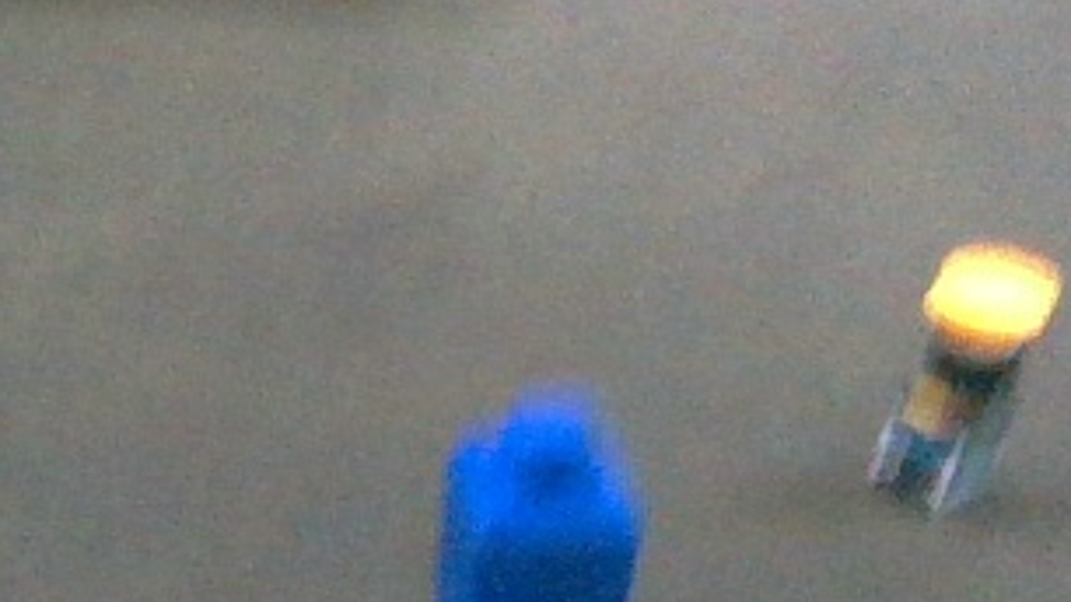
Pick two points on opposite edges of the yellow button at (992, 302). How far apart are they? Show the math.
True size ≈ 3.8 cm
Endpoints: (934, 283), (1047, 320)
Size in pixels = √((1047 − 934)² + (320 − 283)²) = 119 px
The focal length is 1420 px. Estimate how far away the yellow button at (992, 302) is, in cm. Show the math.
Depth = focal length × true size ÷ size in pixels = 1420 × 3.8 ÷ 119 = 45.3 cm
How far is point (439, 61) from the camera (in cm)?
96.3
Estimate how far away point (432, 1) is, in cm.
110.3
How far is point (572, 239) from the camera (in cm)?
71.4
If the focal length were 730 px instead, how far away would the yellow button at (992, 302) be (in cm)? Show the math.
Depth = focal length × true size ÷ size in pixels = 730 × 3.8 ÷ 119 = 23.3 cm
